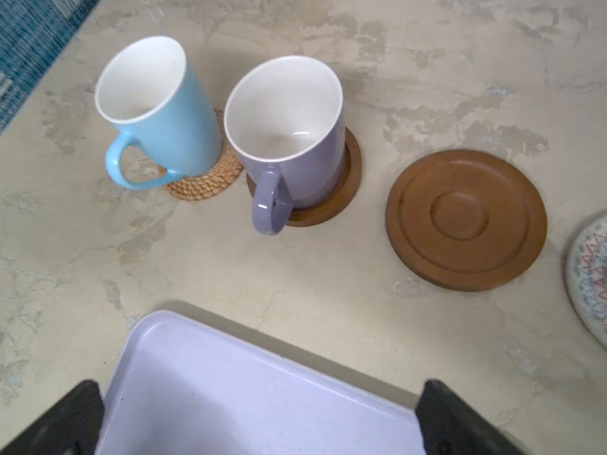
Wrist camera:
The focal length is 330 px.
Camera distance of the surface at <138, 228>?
32.8cm.
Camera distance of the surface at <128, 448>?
25.3cm.
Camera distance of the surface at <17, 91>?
47.7cm.
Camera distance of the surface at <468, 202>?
27.9cm.
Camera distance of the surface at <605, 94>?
30.1cm.
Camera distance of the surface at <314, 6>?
39.7cm.
